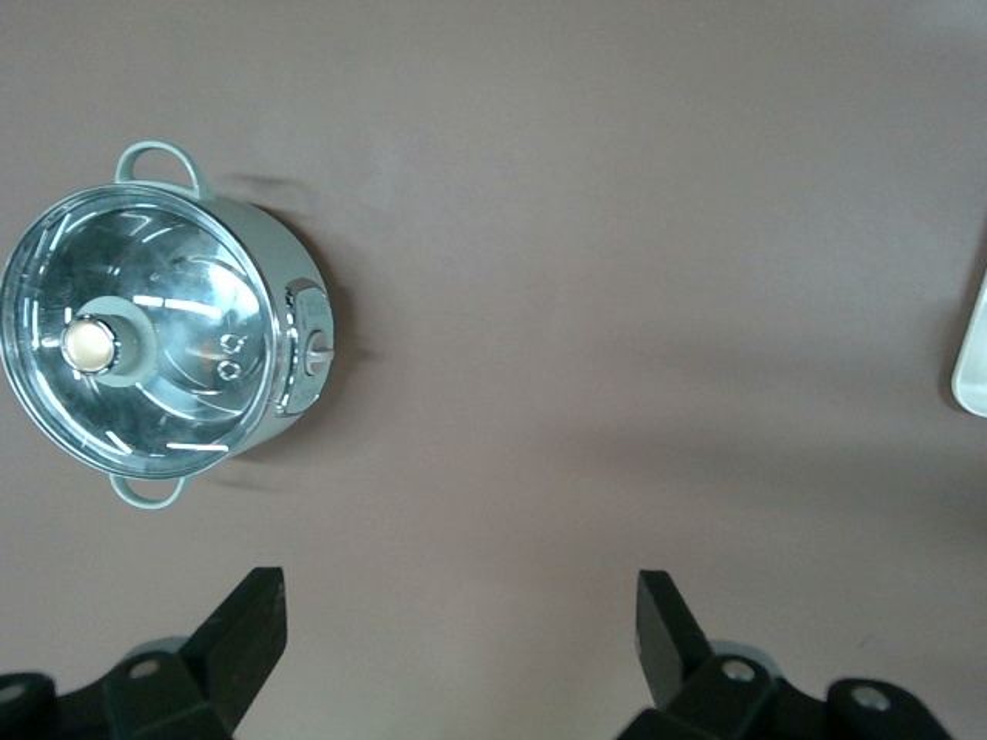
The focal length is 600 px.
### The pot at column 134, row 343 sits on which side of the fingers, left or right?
left

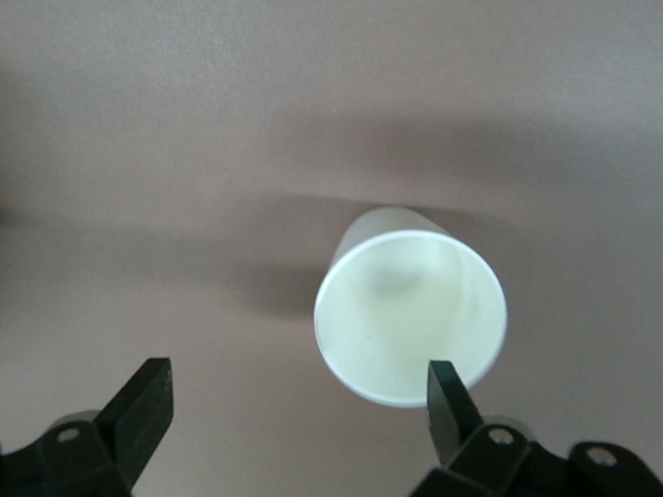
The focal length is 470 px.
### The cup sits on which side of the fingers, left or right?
right

